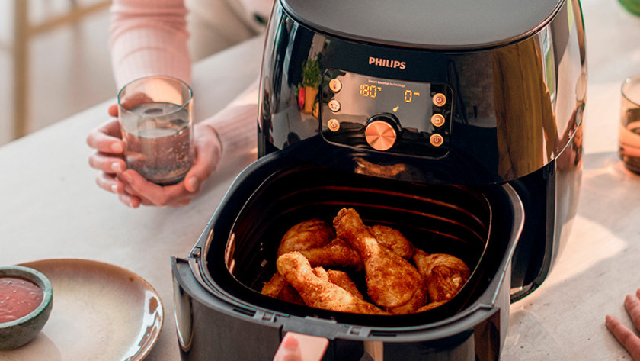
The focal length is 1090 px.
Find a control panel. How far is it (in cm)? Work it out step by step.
Pixel: (385, 114)
Edges: (321, 102), (449, 125)
Apparent span = √((449 − 321)² + (125 − 102)²) = 130 px
Actual span ≈ 11.3 cm
Distance from the camera = focal length × actual span ÷ apparent span = 1090 × 11.3 ÷ 130 = 94.7 cm
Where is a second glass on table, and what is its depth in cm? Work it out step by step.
Pixel: (157, 128)
Edges: (151, 76), (164, 185)
Apparent span = √((164 − 151)² + (185 − 76)²) = 110 px
Actual span ≈ 11.6 cm
Distance from the camera = focal length × actual span ÷ apparent span = 1090 × 11.6 ÷ 110 = 114.9 cm
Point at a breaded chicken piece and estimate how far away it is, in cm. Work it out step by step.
Pixel: (320, 287)
Edges: (276, 261), (385, 314)
Apparent span = √((385 − 276)² + (314 − 261)²) = 121 px
Actual span ≈ 10.0 cm
Distance from the camera = focal length × actual span ÷ apparent span = 1090 × 10.0 ÷ 121 = 90.1 cm
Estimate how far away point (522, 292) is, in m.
1.054
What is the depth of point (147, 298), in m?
1.065
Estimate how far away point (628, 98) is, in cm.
124.1
